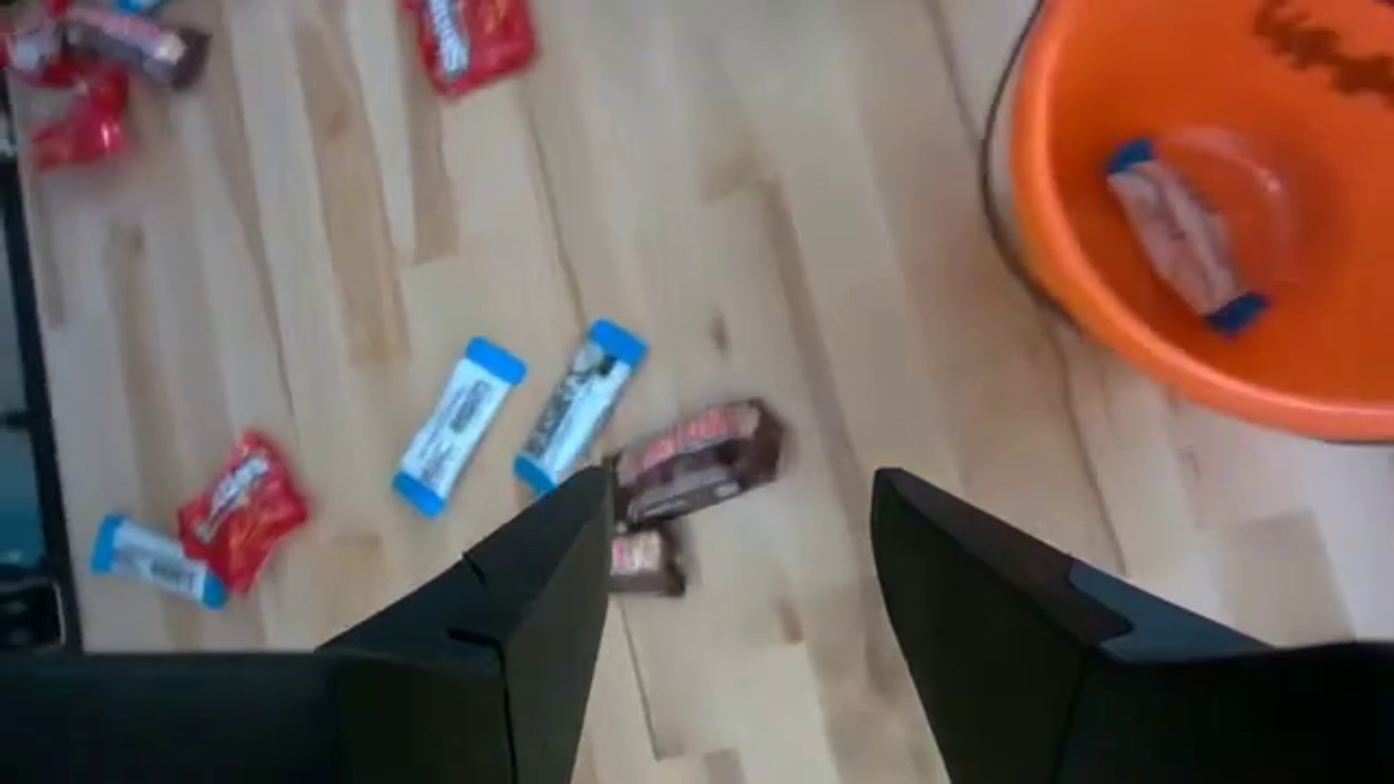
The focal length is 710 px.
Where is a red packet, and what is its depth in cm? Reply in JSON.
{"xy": [240, 519], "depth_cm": 39.3}
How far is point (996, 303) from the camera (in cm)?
32.3
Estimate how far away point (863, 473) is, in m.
0.33
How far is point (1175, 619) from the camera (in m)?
0.06
